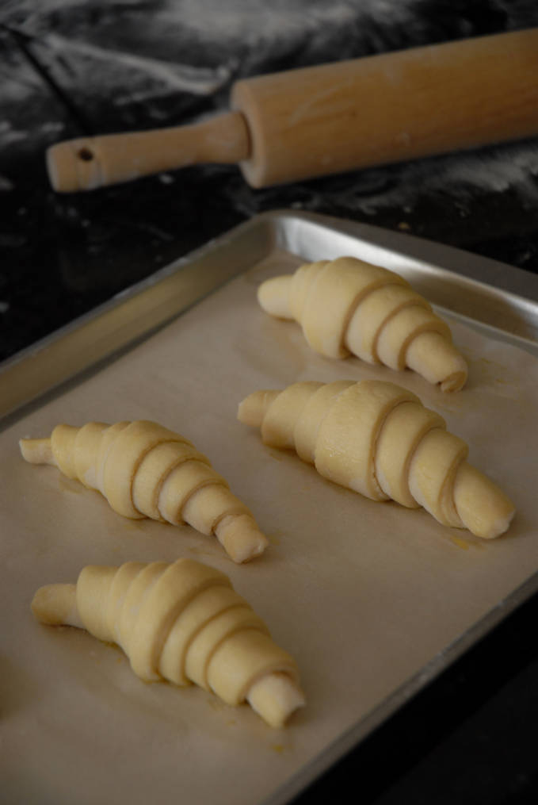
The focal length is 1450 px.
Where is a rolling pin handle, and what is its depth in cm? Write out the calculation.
Location: (145, 152)
Endpoints: (47, 170), (248, 135)
Span in pixels = √((248 − 47)² + (170 − 135)²) = 204 px
True span ≈ 12.0 cm
Distance = focal length × true span ÷ span in pixels = 1450 × 12.0 ÷ 204 = 85.3 cm
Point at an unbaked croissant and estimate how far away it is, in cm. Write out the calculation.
Location: (380, 447)
Endpoints: (255, 392), (513, 511)
Span in pixels = √((513 − 255)² + (511 − 392)²) = 284 px
True span ≈ 12.5 cm
Distance = focal length × true span ÷ span in pixels = 1450 × 12.5 ÷ 284 = 63.8 cm
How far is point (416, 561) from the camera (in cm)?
62.4
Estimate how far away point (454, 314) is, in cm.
74.4
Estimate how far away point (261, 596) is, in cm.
61.9
